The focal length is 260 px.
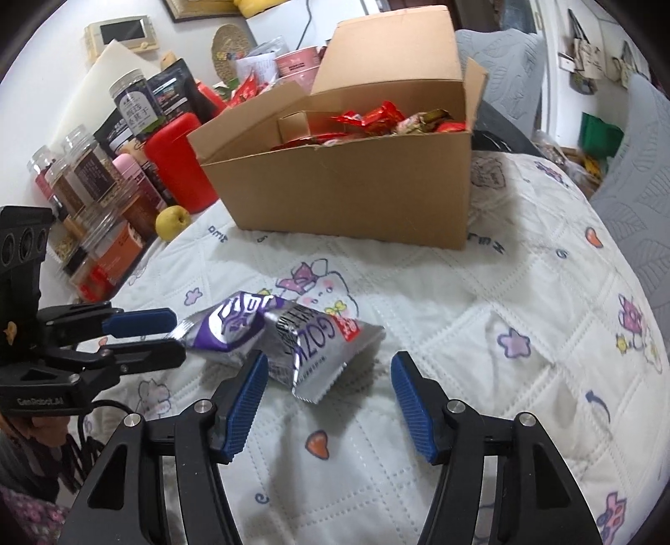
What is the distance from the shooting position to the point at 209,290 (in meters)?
0.227

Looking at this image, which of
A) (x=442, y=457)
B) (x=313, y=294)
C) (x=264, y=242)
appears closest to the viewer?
(x=442, y=457)

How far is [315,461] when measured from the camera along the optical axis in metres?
0.109

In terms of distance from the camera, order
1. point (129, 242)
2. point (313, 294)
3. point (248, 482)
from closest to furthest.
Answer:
point (248, 482)
point (313, 294)
point (129, 242)

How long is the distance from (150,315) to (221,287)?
3.06 inches

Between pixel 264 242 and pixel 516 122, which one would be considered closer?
pixel 264 242

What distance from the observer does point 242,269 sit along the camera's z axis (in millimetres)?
229

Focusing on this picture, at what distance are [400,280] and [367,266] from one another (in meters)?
0.028

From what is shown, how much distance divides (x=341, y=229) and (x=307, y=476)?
0.174 metres

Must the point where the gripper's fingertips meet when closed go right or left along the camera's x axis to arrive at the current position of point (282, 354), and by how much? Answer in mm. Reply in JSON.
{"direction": "left", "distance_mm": 25}

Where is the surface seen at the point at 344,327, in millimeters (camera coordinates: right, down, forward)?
(7, 20, 126)

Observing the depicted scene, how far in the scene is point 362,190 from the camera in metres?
0.161

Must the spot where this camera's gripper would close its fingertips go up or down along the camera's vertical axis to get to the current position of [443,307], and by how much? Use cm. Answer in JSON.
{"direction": "up", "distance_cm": 2.4}

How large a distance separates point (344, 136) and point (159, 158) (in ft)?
0.874

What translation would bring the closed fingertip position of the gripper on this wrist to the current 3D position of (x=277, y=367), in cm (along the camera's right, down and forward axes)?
(-2.9, 0.6, 0.1)

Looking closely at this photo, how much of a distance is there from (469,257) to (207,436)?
0.180 meters

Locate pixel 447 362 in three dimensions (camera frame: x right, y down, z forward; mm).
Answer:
(63, 41, 125)

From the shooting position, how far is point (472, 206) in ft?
0.622

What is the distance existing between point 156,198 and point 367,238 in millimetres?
422

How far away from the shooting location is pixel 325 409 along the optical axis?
0.126m

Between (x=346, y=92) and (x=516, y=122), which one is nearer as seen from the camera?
(x=346, y=92)

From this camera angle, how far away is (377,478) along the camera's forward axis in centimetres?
9.4

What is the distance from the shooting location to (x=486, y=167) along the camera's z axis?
0.222m

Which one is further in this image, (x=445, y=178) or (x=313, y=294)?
(x=313, y=294)

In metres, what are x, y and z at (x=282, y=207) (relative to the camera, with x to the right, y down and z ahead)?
(-0.040, -0.067, 0.209)

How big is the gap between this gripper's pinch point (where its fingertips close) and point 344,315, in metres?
0.039

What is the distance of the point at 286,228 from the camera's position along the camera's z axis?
0.772 feet
